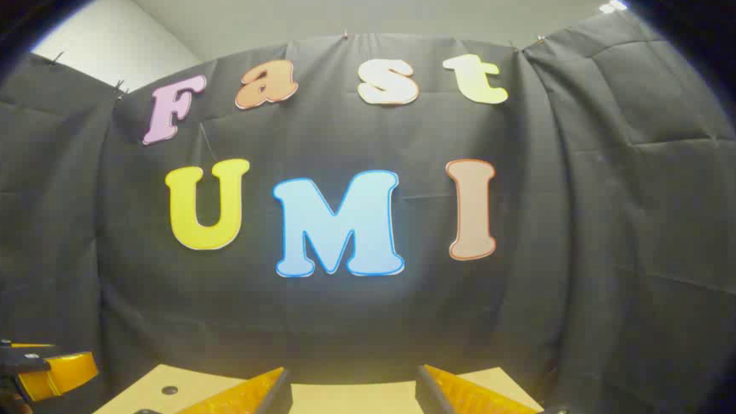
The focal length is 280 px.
How far is point x=443, y=336 from me, looking through this camera in meters?

0.698

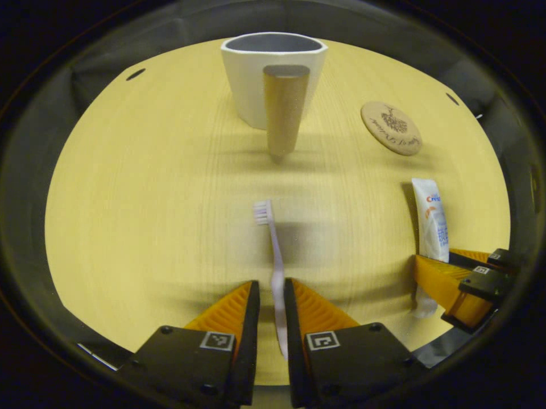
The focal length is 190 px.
How far is the desktop at x=141, y=199 from me, looking through this camera in meters?

0.142

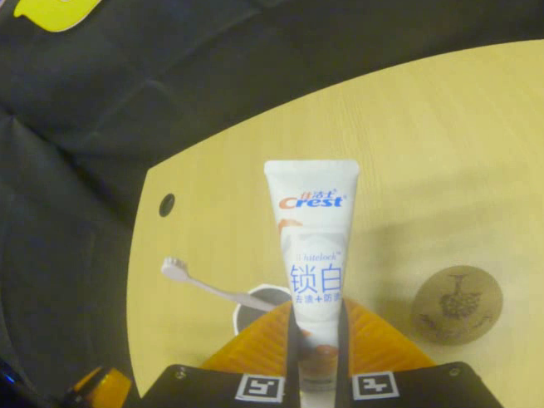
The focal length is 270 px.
How far is the toothpaste tube at x=315, y=238 from me, looking through this camera in meters?

0.111

